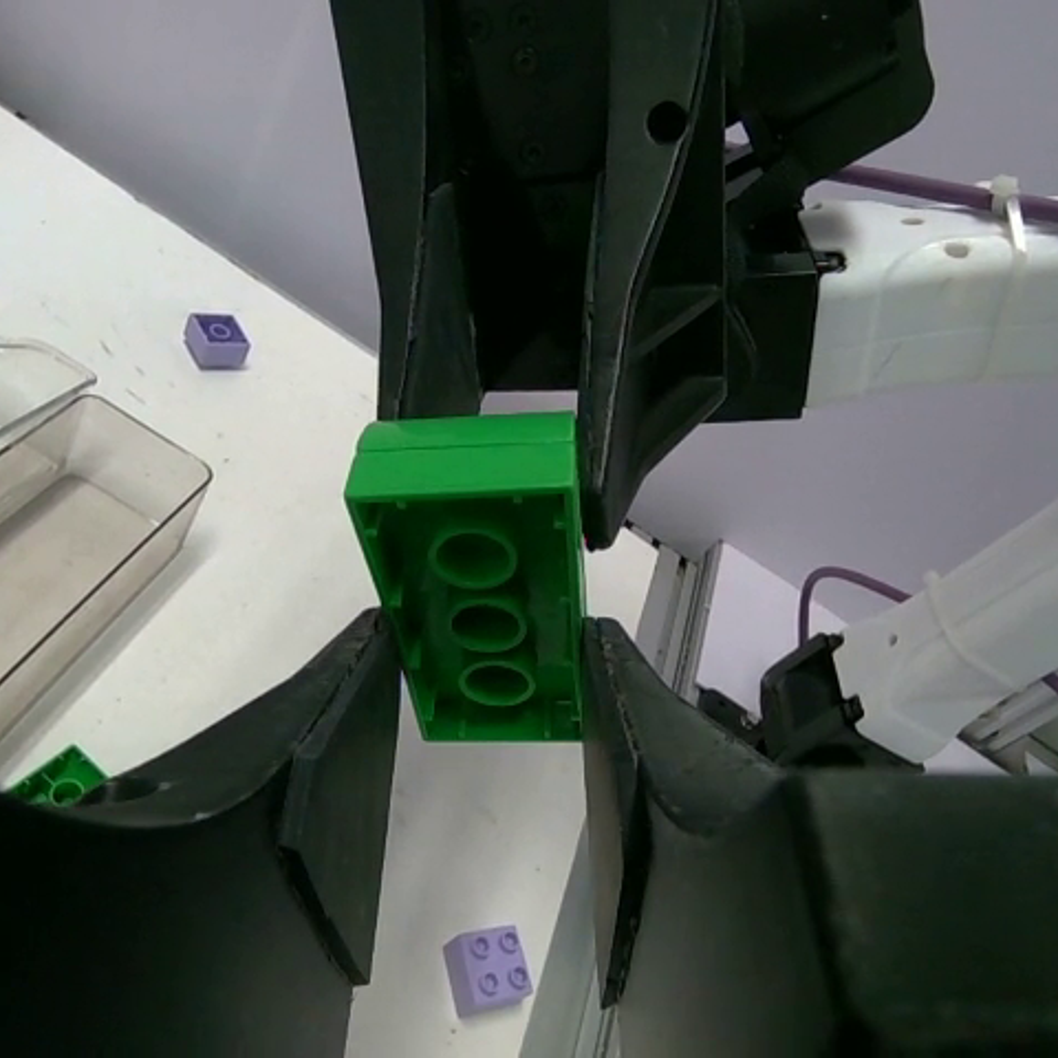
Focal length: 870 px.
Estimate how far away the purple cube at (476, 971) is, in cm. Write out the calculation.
True size ~ 3.5 cm
Edge pixels: (450, 979), (523, 959)
Size in the image = sqrt((523 - 450)**2 + (979 - 959)**2) = 76 px
Distance = focal length * true size / size in the image = 870 * 3.5 / 76 = 40.1 cm
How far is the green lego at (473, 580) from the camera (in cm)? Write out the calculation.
True size ~ 3.1 cm
Edge pixels: (378, 586), (582, 574)
Size in the image = sqrt((582 - 378)**2 + (586 - 574)**2) = 204 px
Distance = focal length * true size / size in the image = 870 * 3.1 / 204 = 13.2 cm
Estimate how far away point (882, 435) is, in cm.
68.8
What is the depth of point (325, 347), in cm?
67.5
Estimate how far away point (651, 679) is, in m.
0.11
